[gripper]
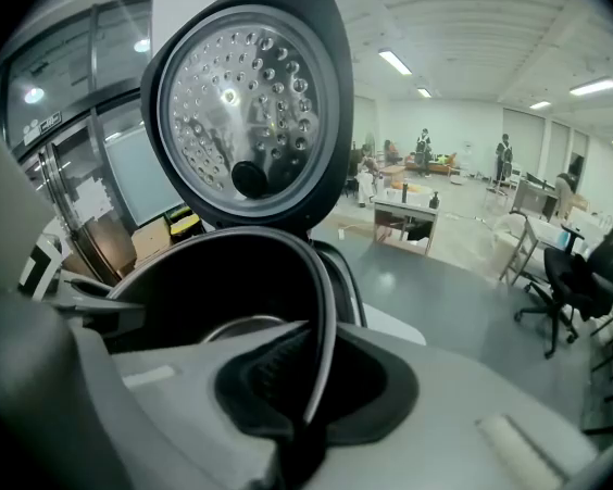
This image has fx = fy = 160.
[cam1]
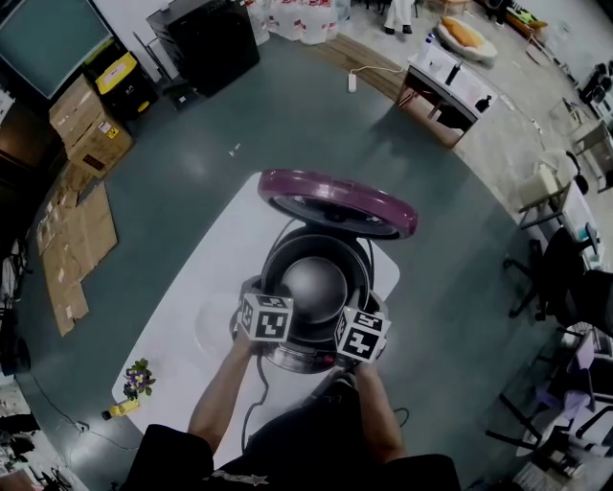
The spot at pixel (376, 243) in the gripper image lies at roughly 65.3 inches from the camera.
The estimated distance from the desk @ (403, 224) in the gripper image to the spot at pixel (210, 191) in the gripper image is 61.7 inches.
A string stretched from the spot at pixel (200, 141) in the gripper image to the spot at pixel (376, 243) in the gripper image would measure 68.8 inches.
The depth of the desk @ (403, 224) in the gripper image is 53.5 inches.
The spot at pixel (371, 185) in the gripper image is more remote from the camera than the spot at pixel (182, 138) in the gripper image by 105.0 inches.
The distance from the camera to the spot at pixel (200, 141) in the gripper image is 5.8 inches.
